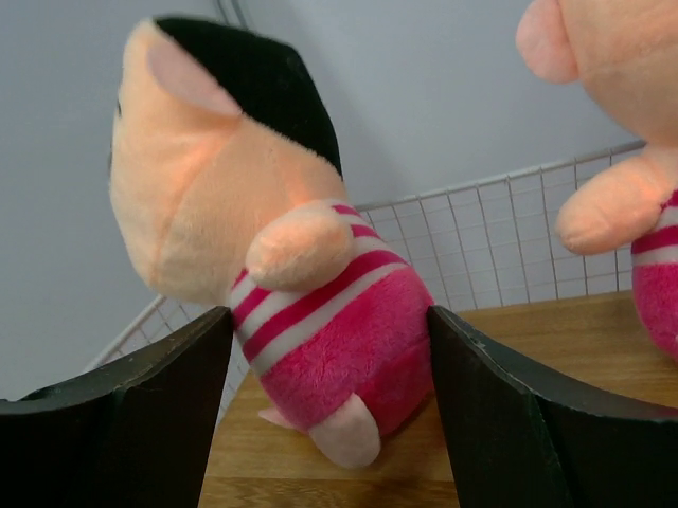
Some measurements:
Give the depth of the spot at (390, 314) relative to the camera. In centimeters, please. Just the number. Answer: 13.4
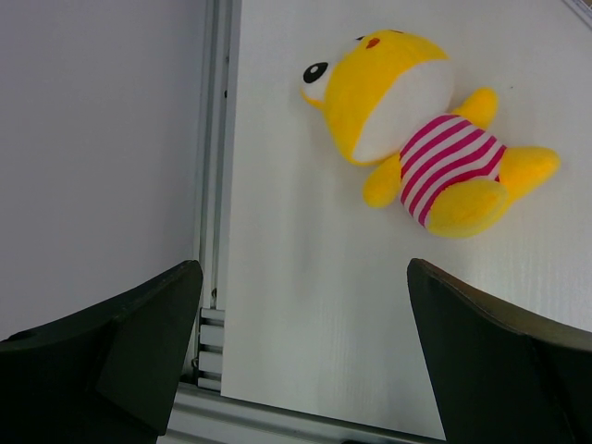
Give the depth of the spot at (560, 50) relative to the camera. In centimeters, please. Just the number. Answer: 29.4
